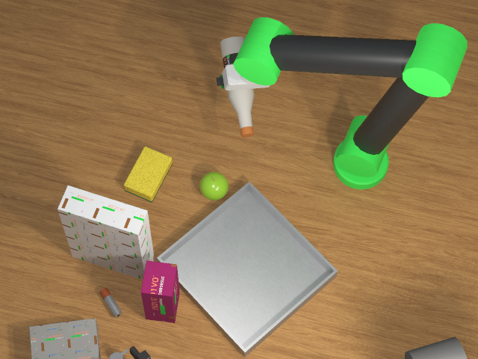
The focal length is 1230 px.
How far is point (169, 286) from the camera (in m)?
2.64
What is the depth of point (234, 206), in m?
2.92
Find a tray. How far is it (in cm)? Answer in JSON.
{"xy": [248, 268], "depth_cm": 285.3}
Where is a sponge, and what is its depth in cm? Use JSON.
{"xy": [148, 174], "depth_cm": 291.3}
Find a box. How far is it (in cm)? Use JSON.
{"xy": [160, 291], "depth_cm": 263.3}
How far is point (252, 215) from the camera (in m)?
2.91
